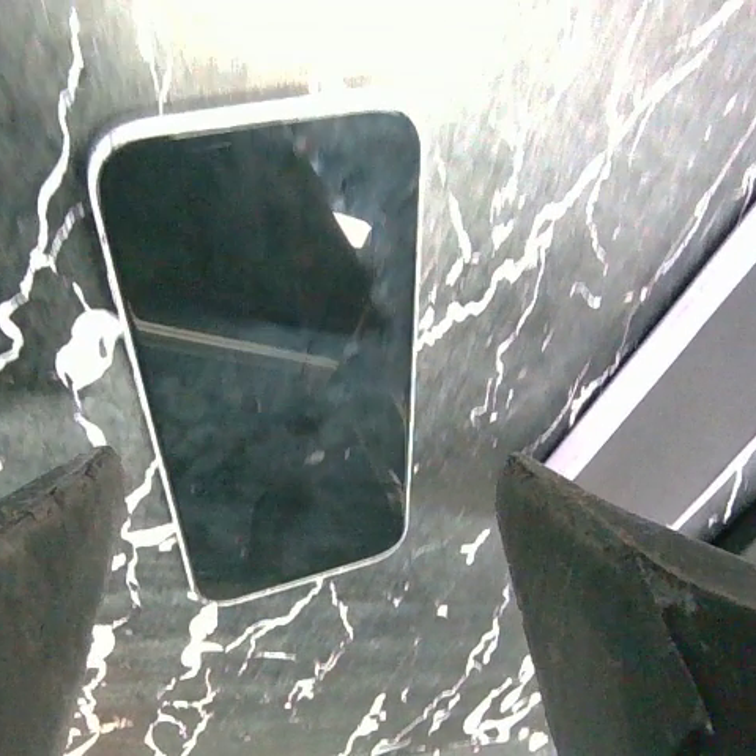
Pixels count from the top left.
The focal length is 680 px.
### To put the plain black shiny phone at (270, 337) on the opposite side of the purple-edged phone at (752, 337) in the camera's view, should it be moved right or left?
right

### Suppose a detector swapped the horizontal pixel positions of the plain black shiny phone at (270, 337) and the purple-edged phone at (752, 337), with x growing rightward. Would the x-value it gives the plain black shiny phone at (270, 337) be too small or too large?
too large

